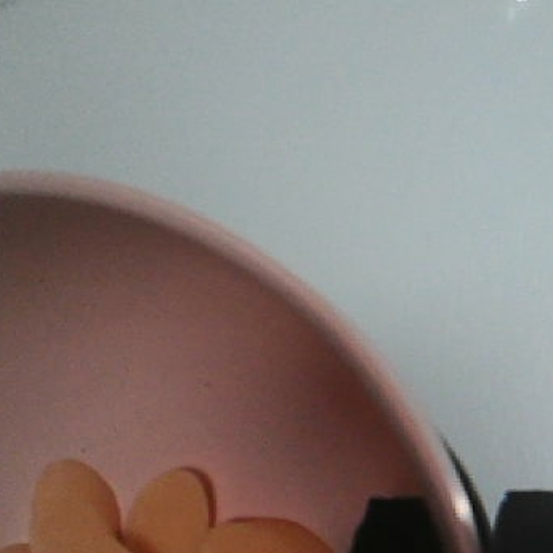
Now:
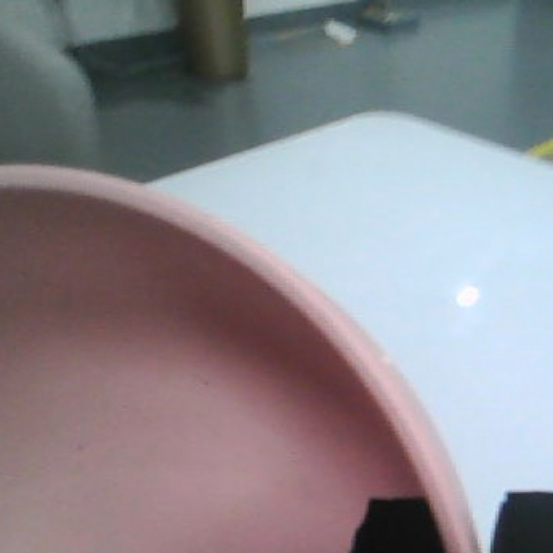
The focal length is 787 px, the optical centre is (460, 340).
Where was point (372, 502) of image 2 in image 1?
on the gripper
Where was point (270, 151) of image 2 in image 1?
out of view
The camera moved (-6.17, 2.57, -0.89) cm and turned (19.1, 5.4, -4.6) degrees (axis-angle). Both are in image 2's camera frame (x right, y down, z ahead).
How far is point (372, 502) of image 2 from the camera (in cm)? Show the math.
In image 1: it moves with the camera, so can't triangulate
Estimated depth ≈ 11.1 cm
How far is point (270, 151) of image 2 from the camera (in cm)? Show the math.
In image 1: out of view, so can't triangulate
Estimated depth ≈ 73.3 cm
